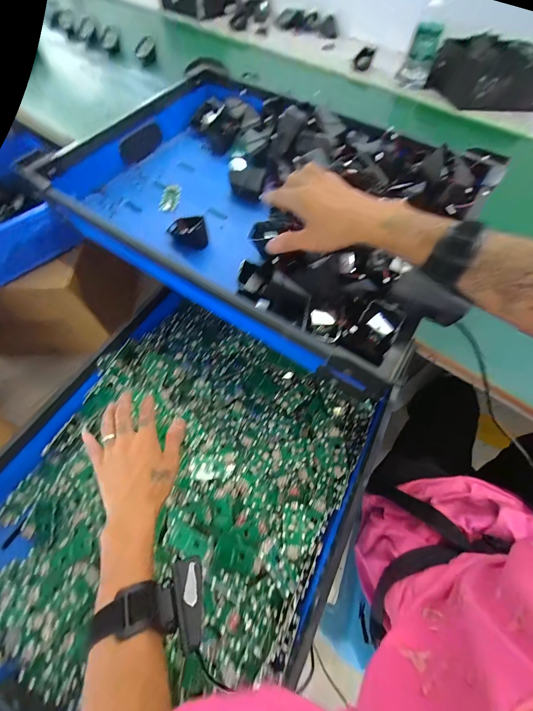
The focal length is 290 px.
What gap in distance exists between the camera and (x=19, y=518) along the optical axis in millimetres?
410

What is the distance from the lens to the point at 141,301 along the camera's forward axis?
983mm

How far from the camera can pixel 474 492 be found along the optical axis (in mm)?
440

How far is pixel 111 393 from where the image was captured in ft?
1.54

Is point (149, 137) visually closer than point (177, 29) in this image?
Yes

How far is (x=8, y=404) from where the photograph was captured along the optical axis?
1.09 m

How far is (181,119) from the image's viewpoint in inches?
22.75

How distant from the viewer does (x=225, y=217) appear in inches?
20.60

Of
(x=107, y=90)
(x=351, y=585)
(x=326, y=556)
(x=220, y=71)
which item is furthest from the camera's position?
(x=107, y=90)

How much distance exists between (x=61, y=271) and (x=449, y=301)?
101.5 cm

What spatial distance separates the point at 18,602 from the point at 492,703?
490mm

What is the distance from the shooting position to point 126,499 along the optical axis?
309 mm

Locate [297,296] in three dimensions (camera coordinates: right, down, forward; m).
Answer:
(0.041, -0.078, 0.378)

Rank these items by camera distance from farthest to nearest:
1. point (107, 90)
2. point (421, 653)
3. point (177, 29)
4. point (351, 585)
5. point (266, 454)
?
point (177, 29) > point (107, 90) > point (351, 585) > point (266, 454) > point (421, 653)

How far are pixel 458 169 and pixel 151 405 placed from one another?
0.60 meters

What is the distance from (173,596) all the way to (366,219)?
1.374ft

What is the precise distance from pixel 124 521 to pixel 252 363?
11.60 inches

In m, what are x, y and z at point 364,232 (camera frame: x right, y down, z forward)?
(0.105, -0.132, 0.307)

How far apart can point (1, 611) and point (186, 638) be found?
11.11 inches

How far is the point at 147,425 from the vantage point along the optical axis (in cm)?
37.4

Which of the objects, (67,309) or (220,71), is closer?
(220,71)

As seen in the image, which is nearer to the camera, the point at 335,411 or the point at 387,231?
the point at 387,231

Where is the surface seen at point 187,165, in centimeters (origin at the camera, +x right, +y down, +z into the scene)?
(-15.6, -37.6, 56.6)
